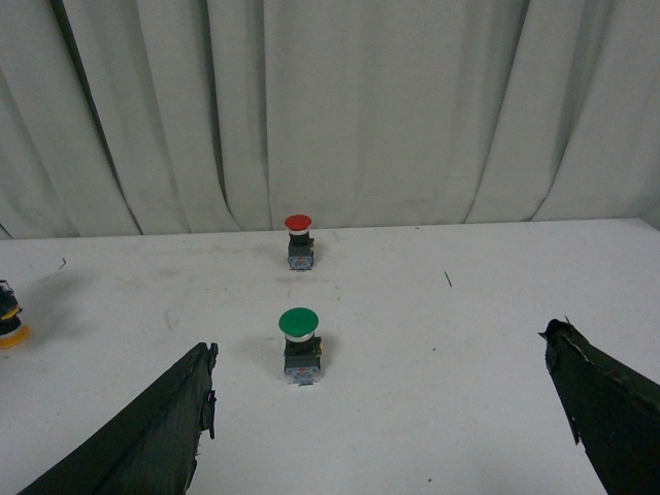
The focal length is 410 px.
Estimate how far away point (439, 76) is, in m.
0.556
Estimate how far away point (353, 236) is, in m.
0.691
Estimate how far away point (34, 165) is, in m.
0.630
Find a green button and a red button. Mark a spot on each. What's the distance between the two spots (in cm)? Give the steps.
Green button: pixel (299, 322), depth: about 39.7 cm
Red button: pixel (296, 222), depth: about 58.1 cm
Gap across the image: about 11.2 cm
Depth gap = 58.1 - 39.7 = 18.4 cm
Straight-line distance = sqrt(gap across the image^2 + depth gap^2) = sqrt(11.2^2 + 18.4^2) = 21.5 cm
